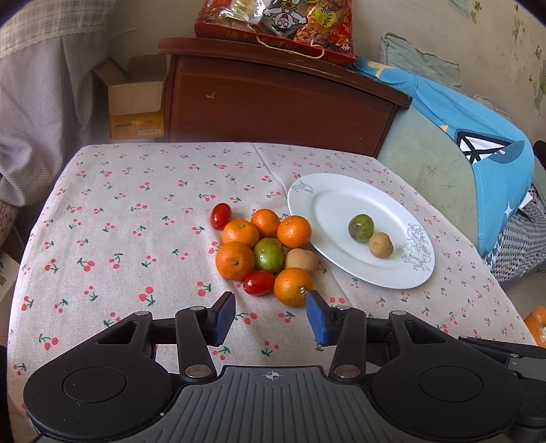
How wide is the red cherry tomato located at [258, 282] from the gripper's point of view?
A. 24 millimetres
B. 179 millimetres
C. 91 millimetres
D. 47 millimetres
A
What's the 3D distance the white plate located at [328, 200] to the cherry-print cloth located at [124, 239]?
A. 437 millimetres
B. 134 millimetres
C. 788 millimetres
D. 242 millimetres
D
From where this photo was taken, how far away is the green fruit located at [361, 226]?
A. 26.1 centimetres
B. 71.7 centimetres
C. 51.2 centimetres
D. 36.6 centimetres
A
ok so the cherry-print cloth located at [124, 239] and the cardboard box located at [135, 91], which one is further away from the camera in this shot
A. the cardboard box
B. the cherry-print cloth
A
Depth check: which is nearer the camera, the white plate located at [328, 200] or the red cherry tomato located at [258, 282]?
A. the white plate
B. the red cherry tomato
B
